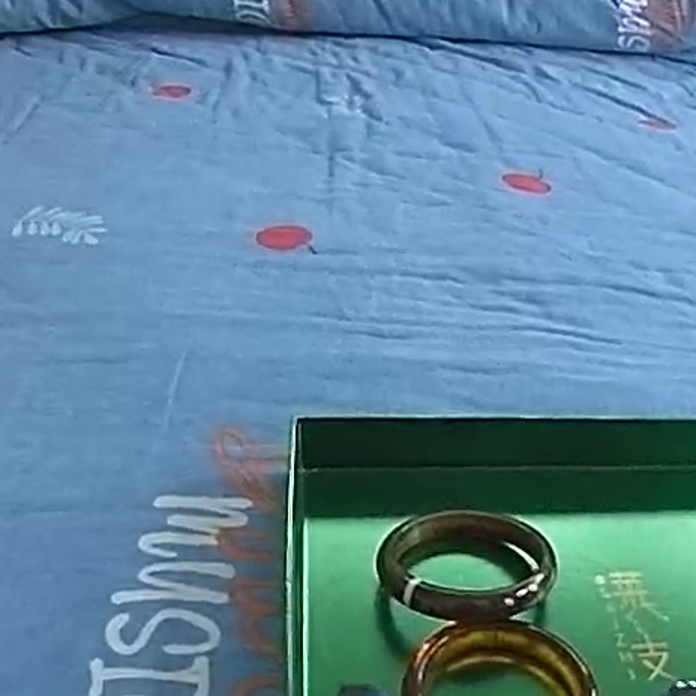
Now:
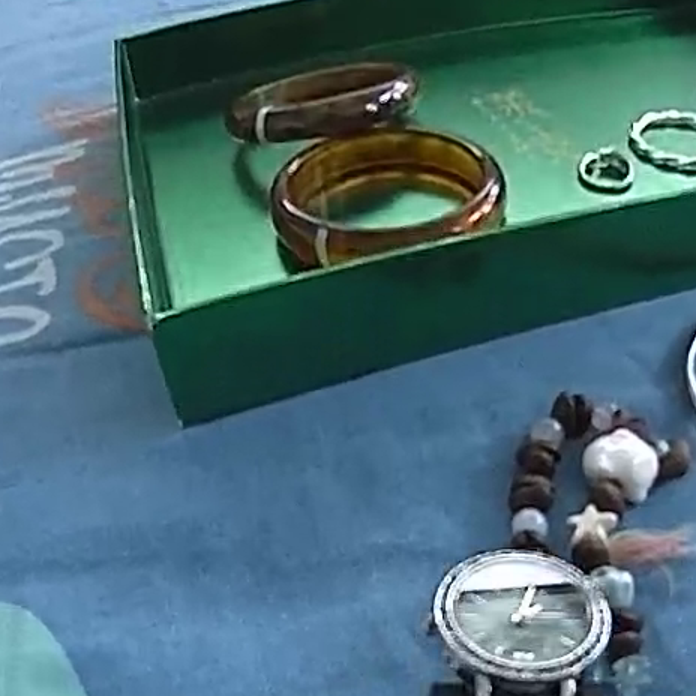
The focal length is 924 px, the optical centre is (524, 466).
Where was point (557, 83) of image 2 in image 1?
[674, 567]
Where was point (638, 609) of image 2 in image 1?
out of view
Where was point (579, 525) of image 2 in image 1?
out of view
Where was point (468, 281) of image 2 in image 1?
out of view
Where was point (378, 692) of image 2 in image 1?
out of view
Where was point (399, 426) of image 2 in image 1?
out of view
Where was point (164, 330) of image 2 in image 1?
out of view
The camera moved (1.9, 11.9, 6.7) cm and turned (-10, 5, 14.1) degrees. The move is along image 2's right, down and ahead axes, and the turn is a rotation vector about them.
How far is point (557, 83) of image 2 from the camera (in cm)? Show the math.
In image 1: (674, 567)
Lens distortion: too large to triangulate
Depth: about 36.0 cm
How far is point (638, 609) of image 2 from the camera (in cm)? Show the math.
In image 1: out of view, so can't triangulate
Depth: about 19.8 cm
